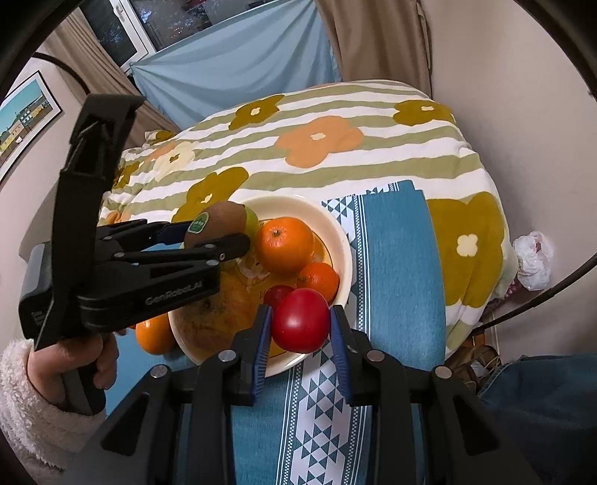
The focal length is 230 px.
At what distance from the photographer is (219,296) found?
0.173m

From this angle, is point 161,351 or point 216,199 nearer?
point 161,351

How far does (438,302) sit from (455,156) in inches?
19.63

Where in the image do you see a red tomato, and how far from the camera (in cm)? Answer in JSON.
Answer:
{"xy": [300, 321], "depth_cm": 10.7}

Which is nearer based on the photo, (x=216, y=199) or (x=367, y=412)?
(x=367, y=412)

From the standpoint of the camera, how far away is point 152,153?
1.037 metres

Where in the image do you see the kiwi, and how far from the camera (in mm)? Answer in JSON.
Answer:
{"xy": [218, 222], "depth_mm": 171}

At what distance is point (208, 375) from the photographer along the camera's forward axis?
63 millimetres

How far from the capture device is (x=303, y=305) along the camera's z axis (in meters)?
0.113

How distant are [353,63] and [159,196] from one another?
116.3cm

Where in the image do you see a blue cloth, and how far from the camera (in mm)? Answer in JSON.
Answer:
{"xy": [403, 284], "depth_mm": 192}

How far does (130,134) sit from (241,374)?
1992 mm

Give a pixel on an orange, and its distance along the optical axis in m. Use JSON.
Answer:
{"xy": [155, 334], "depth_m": 0.192}

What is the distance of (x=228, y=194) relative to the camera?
64.4cm

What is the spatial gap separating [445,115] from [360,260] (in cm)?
72.0

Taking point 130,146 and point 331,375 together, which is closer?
point 331,375

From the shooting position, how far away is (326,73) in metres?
1.055

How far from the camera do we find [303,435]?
0.152 m

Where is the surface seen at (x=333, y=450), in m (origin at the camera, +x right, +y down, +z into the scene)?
(0.029, 0.164, 0.138)

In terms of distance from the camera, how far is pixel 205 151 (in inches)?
34.54

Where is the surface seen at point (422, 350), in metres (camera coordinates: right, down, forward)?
(0.101, 0.079, 0.157)
